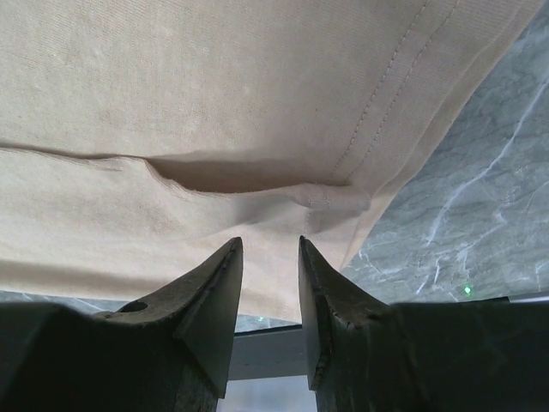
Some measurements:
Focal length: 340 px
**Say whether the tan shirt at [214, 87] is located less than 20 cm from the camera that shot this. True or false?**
true

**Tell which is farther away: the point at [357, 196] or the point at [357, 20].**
the point at [357, 196]

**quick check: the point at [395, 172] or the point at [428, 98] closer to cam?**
the point at [428, 98]

